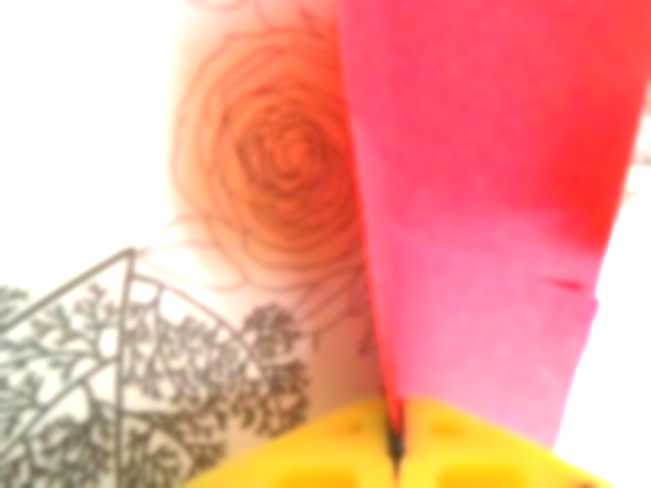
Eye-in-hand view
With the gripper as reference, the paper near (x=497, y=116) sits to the right.
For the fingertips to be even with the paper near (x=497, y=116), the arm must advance 1.6 inches.
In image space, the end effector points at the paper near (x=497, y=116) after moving up.
